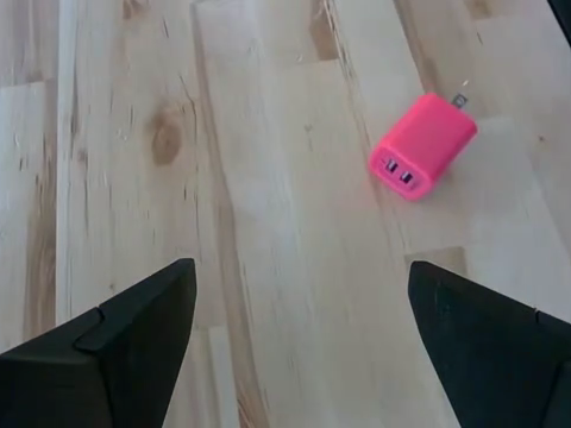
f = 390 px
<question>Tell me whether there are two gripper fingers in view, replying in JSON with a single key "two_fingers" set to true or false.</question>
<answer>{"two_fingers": true}</answer>
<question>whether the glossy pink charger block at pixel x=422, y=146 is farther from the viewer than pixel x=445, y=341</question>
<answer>yes</answer>
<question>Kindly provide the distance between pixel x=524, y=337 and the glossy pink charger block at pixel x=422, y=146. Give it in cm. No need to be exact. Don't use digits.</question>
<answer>thirteen centimetres</answer>
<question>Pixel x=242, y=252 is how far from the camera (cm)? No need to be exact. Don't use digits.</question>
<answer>twenty centimetres</answer>
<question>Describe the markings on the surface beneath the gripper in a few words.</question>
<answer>Wood grain with dark knots</answer>
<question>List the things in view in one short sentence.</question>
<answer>A pink USB charger lies on a wooden surface, with two black gripper fingers at the bottom and part of a dark object in the top right corner.</answer>
